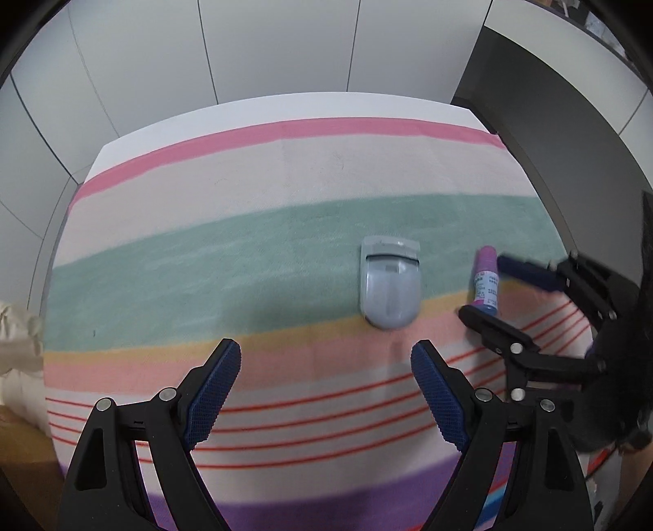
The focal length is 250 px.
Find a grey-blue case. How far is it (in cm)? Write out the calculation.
Pixel: (389, 286)
Opposite edges: (390, 236), (390, 329)
Size in the image = 329 - 236 = 93 px
Actual size ≈ 5.6 cm
Distance from the camera = focal length · actual size / size in the image = 250 · 5.6 / 93 = 15.1 cm
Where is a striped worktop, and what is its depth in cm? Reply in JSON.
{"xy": [171, 253], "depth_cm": 15.6}
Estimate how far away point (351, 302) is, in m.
0.152
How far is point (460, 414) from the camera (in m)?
0.063
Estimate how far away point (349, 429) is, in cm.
12.4
